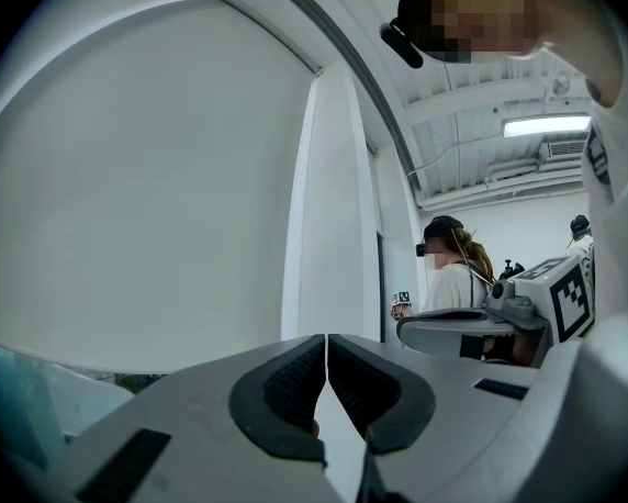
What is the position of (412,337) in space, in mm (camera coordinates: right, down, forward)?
(87, 77, 124)

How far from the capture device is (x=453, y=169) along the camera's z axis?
5.622 feet

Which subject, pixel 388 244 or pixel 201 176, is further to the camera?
pixel 388 244

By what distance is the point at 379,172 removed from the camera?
4.158 feet

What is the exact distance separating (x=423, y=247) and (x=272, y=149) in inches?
29.29

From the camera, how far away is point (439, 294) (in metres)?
0.452

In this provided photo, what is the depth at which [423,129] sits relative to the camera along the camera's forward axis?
131.6 cm

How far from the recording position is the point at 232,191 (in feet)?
1.153

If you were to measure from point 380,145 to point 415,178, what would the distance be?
93.8 centimetres

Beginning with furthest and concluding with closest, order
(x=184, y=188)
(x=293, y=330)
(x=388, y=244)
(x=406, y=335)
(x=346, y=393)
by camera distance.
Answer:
(x=388, y=244) > (x=293, y=330) > (x=184, y=188) > (x=406, y=335) > (x=346, y=393)

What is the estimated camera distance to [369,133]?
1.223 metres

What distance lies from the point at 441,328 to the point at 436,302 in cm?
47.9

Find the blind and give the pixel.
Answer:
[145,194]

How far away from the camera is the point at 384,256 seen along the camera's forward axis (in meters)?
1.072

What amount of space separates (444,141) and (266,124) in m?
2.065

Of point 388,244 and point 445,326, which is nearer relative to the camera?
point 445,326

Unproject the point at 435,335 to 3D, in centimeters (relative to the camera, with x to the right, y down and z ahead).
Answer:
(9.8, 6.9, 10.7)

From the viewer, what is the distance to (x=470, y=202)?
1.720 meters
